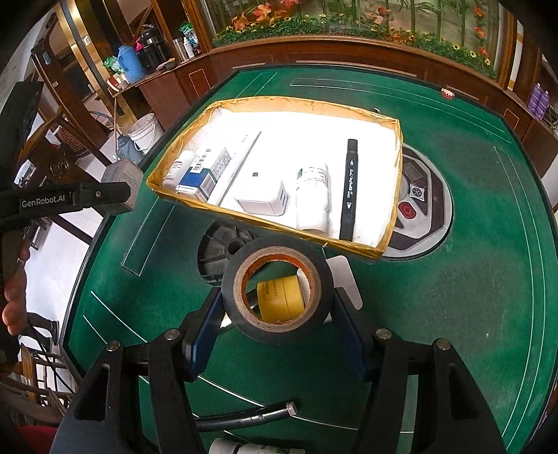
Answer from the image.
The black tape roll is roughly 6.1 centimetres across.
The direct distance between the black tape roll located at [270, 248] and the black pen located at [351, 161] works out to 16.0 centimetres.
